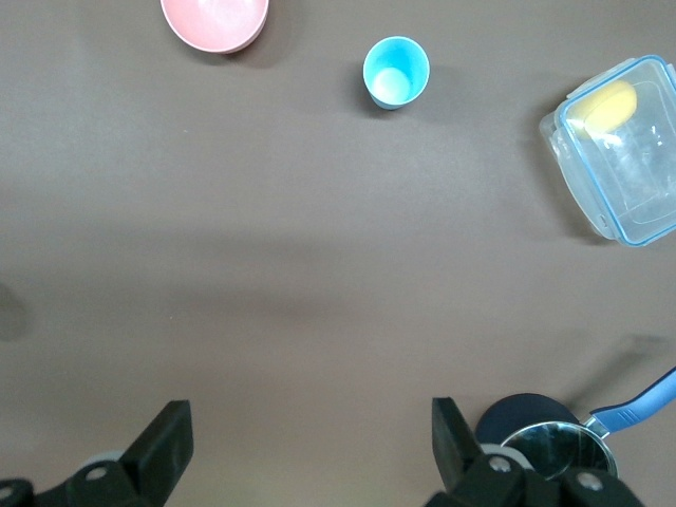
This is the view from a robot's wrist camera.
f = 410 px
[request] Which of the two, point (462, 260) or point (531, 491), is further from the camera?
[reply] point (462, 260)
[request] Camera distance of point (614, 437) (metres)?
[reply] 0.607
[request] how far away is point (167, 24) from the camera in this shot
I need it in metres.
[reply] 0.550
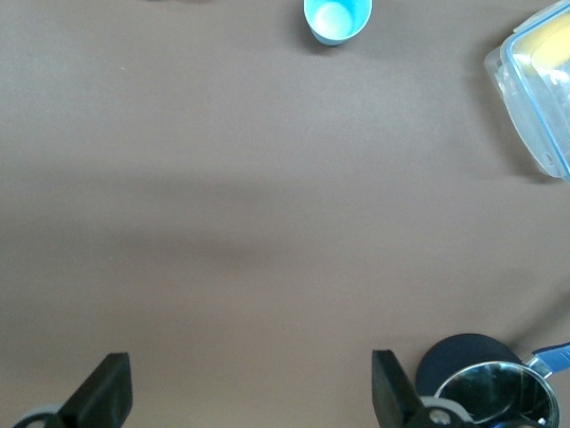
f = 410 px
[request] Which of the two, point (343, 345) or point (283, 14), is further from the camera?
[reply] point (343, 345)
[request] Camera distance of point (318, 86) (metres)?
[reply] 0.549
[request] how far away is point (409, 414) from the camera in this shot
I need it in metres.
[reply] 0.113
